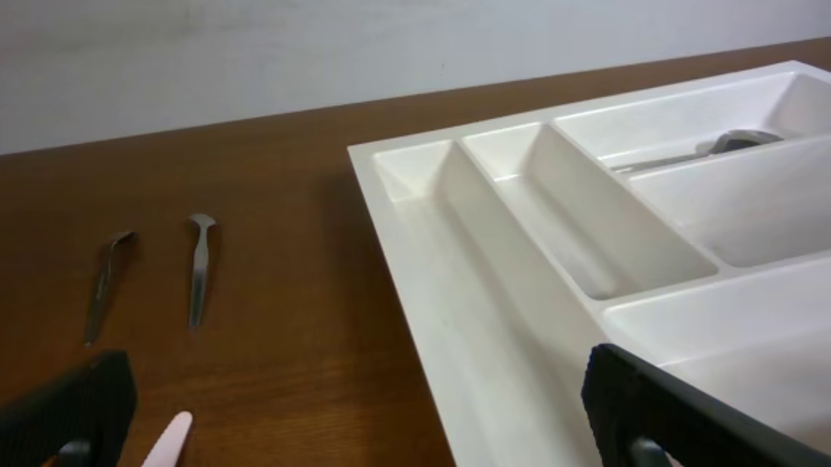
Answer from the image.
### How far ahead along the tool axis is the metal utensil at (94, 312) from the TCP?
0.207 meters.

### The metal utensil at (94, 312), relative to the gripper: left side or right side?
Left.

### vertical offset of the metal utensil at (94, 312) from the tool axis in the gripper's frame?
Down by 0.153 meters.

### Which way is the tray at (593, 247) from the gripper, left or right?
Right.

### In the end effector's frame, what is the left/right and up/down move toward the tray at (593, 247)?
Right by 0.173 meters, then down by 0.113 meters.

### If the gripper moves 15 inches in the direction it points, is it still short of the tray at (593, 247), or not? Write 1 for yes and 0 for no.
0

